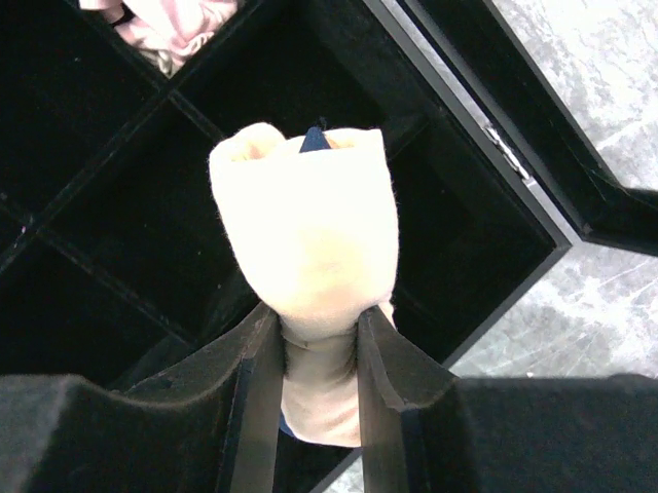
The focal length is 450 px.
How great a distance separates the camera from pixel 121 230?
0.782 ft

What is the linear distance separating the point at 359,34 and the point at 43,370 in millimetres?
241

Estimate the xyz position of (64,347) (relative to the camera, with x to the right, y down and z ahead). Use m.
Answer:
(-0.147, 0.056, 0.250)

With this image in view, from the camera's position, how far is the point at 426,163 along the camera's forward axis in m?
0.247

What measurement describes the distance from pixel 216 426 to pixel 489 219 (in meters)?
0.204

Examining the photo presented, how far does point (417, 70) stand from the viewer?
0.584 feet

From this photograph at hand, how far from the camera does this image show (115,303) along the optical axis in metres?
0.248

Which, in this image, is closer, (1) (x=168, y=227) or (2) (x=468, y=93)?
(2) (x=468, y=93)

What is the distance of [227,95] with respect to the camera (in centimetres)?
23.2

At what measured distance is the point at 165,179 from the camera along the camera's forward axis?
0.780ft

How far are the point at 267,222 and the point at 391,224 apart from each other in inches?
1.26

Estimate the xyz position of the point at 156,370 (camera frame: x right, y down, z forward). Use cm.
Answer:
(-9.9, 7.1, 25.9)

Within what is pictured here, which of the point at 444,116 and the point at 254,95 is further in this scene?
the point at 254,95

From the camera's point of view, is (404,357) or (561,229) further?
(561,229)

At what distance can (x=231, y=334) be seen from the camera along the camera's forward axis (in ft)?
0.338

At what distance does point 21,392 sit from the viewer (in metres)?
0.033

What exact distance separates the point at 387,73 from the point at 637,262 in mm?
241

